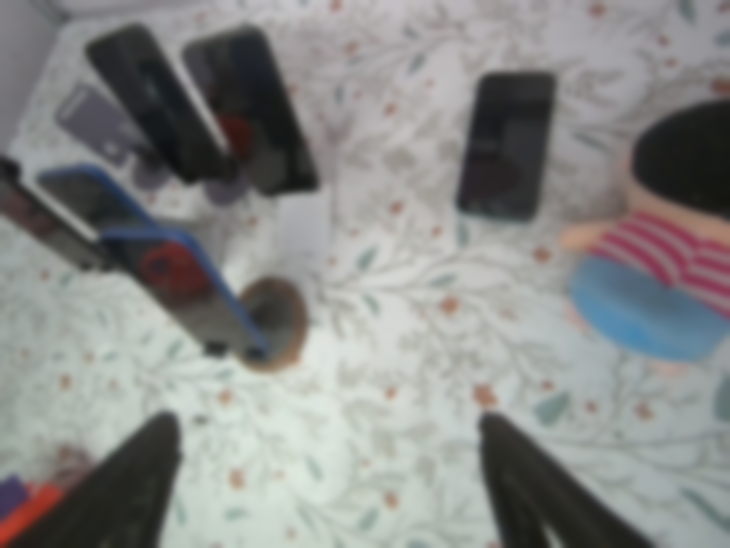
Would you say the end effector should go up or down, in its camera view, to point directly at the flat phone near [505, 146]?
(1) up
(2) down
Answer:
(1) up
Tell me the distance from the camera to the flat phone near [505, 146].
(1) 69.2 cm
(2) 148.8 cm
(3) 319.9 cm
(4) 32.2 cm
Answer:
(4) 32.2 cm
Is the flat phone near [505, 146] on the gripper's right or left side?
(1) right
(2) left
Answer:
(1) right
